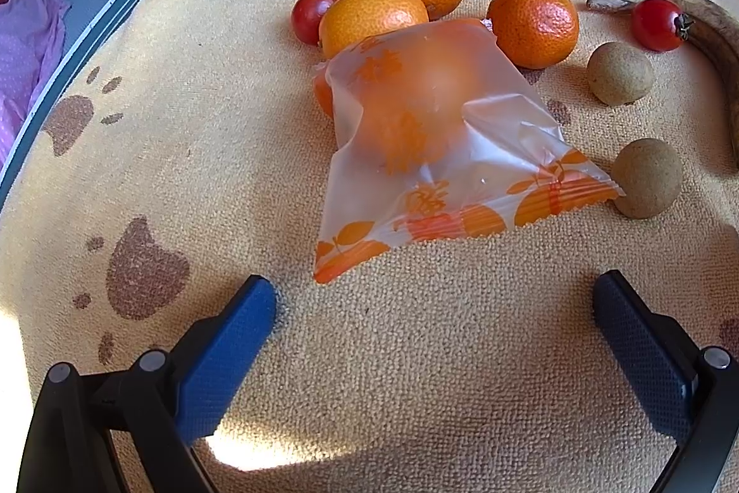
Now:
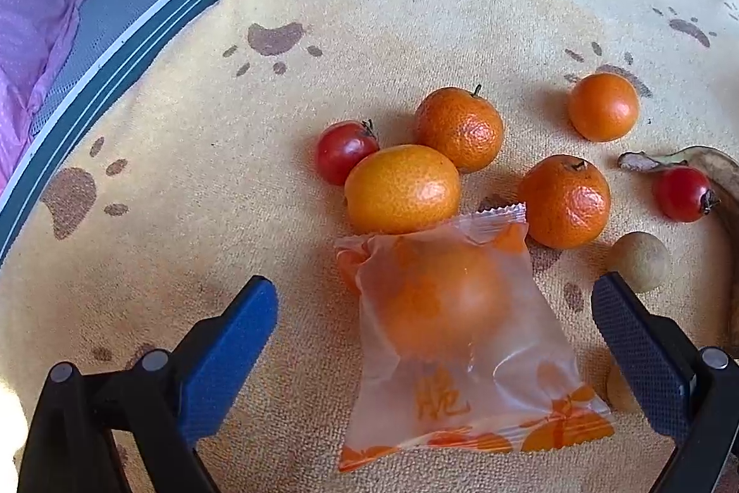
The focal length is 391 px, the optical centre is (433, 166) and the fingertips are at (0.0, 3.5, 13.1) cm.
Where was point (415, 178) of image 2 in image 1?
[380, 0]
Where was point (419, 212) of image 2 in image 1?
[387, 29]
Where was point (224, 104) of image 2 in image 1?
[210, 13]
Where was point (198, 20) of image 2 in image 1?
out of view
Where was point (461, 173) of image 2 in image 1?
[428, 7]
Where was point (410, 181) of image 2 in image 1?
[376, 3]
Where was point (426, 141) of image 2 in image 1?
out of view
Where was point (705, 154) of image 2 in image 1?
out of view
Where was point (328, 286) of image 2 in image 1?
[309, 125]
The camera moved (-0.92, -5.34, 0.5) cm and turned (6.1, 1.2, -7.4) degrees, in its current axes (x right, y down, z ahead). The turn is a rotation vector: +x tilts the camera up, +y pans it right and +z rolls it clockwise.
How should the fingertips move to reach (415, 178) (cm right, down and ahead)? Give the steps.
Same point in image 1: (380, 0)
Lens distortion: too large to triangulate
Estimated depth ≈ 14.0 cm
Right of the camera = (x - centre x) × depth / focal length = (415 - 433) × 14.0 / 391 = -0.6 cm
Down from the camera = (y - centre y) × depth / focal length = (178 - 166) × 14.0 / 391 = 0.4 cm
Offset = (right, down, depth) - fingertips = (-0.6, 0.4, 14.0) - (0.0, 3.5, 13.1) = (-0.6, -3.1, 0.9) cm
Would the fingertips close on that exact spot? no
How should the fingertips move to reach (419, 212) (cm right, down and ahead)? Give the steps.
Same point in image 1: (387, 29)
Lens distortion: small
With the camera's turn undone = (387, 29) rotated by (-6.1, -1.2, 7.4) degrees = (395, 69)
Disparity in y = 69 - 212 = -143 px
Pixels from centre = 69 - 166 = -97 px
Depth = (focal length × move down - pixels from centre × move ahead) / disparity = (391 × (-5.34) - (-97) × 0.5) / (-143) = (-2087.94 - (-48.5)) / (-143) = -2039.44 / (-143) = 14.3 cm
Right of the camera = (x - centre x) × depth / focal length = (419 - 433) × 14.3 / 391 = -0.5 cm
Down from the camera = (y - centre y) × depth / focal length = (212 - 166) × 14.3 / 391 = 1.7 cm
Offset = (right, down, depth) - fingertips = (-0.5, 1.7, 14.3) - (0.0, 3.5, 13.1) = (-0.5, -1.8, 1.2) cm
Would the fingertips close on that exact spot? no
